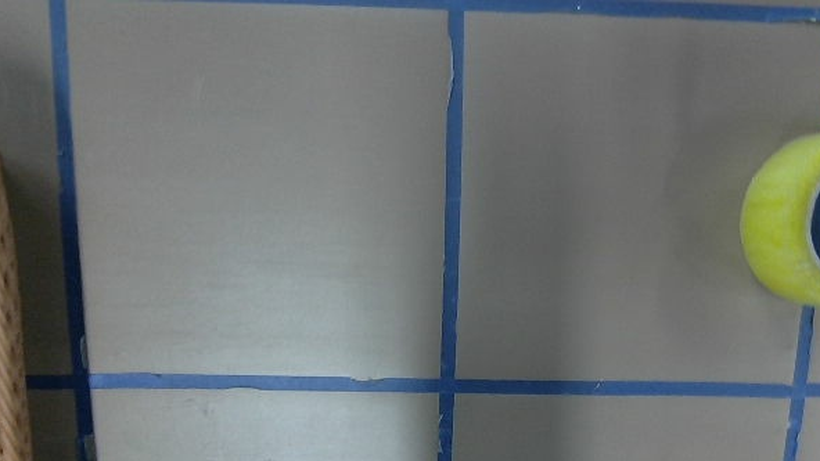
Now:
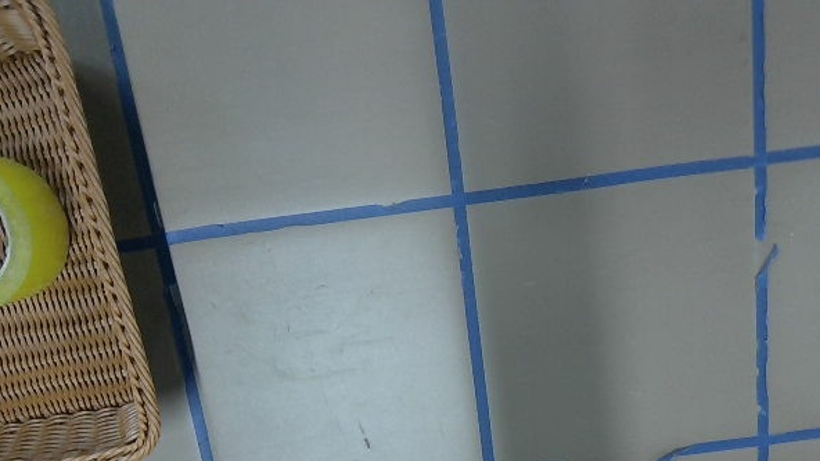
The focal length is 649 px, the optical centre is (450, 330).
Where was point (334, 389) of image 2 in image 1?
out of view
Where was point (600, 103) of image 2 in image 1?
[627, 302]
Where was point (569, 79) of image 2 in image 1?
[596, 271]
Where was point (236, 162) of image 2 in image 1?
[188, 306]
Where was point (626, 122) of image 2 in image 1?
[654, 328]
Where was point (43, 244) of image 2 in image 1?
out of view
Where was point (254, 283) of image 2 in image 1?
[187, 446]
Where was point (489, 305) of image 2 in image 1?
out of view
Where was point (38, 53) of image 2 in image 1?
out of view
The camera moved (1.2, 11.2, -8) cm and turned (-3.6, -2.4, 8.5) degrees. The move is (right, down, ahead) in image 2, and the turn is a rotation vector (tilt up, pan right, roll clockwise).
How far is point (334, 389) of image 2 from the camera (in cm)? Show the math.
In image 1: out of view, so can't triangulate
Estimated depth: about 54.6 cm
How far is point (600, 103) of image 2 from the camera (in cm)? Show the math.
In image 1: (627, 302)
Lens distortion: small
Corrected for the turn = (627, 302) rotated by (3.6, 2.4, -8.5) degrees = (648, 232)
Parallax in y = 232 - 103 = 129 px
Pixels from centre = 232 - 330 = -98 px
Depth = (focal length * move down - pixels from centre * move ahead) / parallax = (649 * 11.2 - (-98) * (-8)) / 129 = (7268.8 - 784) / 129 = 6484.8 / 129 = 50.3 cm
